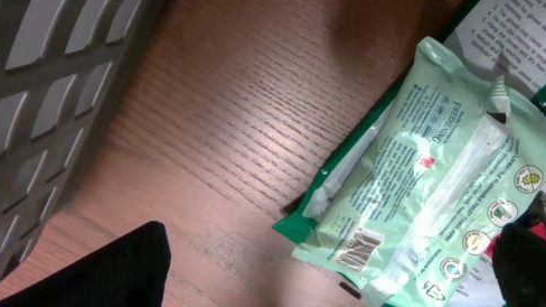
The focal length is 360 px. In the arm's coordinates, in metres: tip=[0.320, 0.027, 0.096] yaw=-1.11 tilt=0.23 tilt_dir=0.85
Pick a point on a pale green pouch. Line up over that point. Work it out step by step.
Pale green pouch: at (443, 182)
Going straight down, the gripper lands at: (344, 128)
Error right in the image: about 0.047 m
Error up in the image: about -0.013 m
Image right, in the arm's axes = (cos(yaw), sin(yaw)) = (cos(-1.11), sin(-1.11)) = (0.445, -0.896)
Image up, in the arm's axes = (-sin(yaw), cos(yaw)) = (0.896, 0.445)
Move = error right * image right + error up * image up = 0.047 * (0.445, -0.896) + (-0.013) * (0.896, 0.445) = (0.009, -0.048) m
Target = tip + move = (0.320, 0.027) + (0.009, -0.048) = (0.329, -0.021) m
Distance to move = sqrt(0.009^2 + (-0.048)^2) = 0.049 m
Lined up before moving (within 0.02 m)? 0.049 >= 0.02, so no
